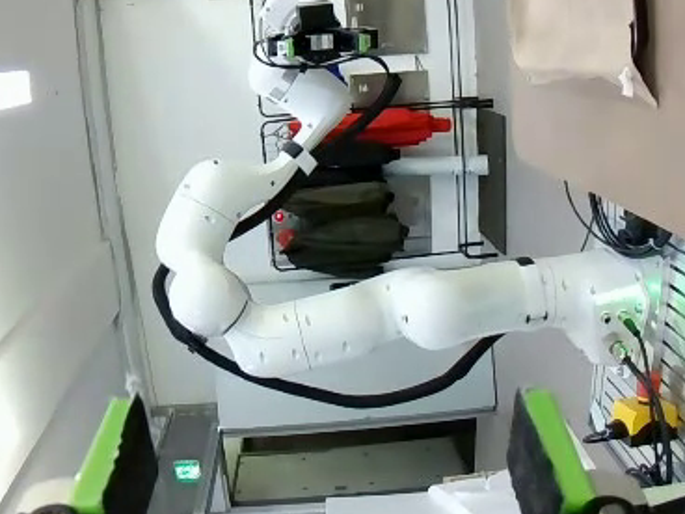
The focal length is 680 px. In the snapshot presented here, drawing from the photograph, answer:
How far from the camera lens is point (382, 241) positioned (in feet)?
13.808

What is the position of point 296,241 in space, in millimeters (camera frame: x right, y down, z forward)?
(-281, -97, 4161)

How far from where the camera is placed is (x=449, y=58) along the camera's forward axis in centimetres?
418.4

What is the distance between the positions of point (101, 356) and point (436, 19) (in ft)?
9.808

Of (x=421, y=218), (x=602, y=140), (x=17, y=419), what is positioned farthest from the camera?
(x=421, y=218)

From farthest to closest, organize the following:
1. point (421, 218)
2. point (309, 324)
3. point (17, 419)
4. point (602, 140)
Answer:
point (421, 218) → point (17, 419) → point (309, 324) → point (602, 140)

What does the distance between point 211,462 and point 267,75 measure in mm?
4110

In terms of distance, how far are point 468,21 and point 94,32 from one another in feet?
7.930

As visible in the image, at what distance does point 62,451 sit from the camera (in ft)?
10.375

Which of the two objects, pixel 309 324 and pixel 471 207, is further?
pixel 471 207

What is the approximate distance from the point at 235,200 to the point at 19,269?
2.376 meters

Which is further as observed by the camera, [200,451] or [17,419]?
[200,451]

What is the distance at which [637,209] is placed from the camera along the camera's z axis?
71.0 cm

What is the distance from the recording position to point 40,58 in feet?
10.590

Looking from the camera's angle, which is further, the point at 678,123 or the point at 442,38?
the point at 442,38

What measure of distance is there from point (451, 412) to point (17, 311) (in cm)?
308.2

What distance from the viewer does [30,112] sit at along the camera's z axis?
3.131 m

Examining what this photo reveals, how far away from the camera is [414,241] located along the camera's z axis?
450.7 cm

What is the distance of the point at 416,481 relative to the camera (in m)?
4.723

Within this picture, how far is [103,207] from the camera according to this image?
4159 mm

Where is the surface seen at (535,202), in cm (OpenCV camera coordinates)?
(100.0, -27.8, 339.9)

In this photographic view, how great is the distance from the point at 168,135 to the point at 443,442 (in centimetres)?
302.9

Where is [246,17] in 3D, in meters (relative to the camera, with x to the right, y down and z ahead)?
(-0.612, -1.531, 4.116)
